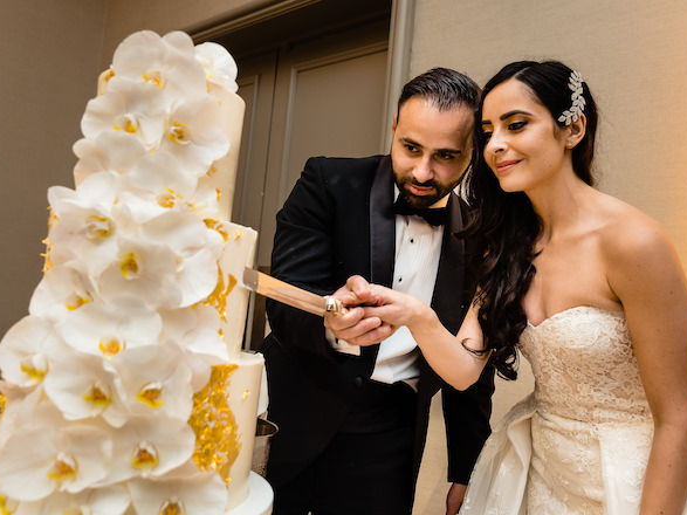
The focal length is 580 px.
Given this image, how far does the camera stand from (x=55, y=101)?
3885 millimetres

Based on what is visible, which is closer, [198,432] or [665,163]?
[198,432]

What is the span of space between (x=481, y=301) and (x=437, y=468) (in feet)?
3.39

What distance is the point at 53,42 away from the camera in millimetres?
3871

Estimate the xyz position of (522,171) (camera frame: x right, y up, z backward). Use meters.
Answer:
(0.42, 0.20, -1.34)

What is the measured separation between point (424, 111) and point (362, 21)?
160cm

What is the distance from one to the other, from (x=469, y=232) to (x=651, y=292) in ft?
1.73

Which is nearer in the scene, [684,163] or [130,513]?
[130,513]

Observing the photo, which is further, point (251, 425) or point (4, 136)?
point (4, 136)

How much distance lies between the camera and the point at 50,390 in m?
0.61

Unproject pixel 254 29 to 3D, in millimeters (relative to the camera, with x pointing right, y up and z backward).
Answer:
(-499, 1276, -3233)

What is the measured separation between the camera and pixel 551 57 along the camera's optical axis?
2.07 meters

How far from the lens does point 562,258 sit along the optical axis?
1344 mm

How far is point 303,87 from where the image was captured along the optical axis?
128 inches

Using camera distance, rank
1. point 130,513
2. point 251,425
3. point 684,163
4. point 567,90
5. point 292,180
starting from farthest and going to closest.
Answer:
point 292,180, point 684,163, point 567,90, point 251,425, point 130,513

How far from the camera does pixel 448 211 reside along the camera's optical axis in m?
1.68

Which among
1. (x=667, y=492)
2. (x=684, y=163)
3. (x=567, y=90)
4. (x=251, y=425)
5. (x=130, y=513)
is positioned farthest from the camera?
(x=684, y=163)

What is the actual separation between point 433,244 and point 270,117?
6.68 ft

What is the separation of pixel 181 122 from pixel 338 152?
7.71 ft

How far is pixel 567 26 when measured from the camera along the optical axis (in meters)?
2.03

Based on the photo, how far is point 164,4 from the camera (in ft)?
12.3

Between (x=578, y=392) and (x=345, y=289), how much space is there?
569 mm

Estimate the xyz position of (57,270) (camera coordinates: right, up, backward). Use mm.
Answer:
(-321, -15, -647)
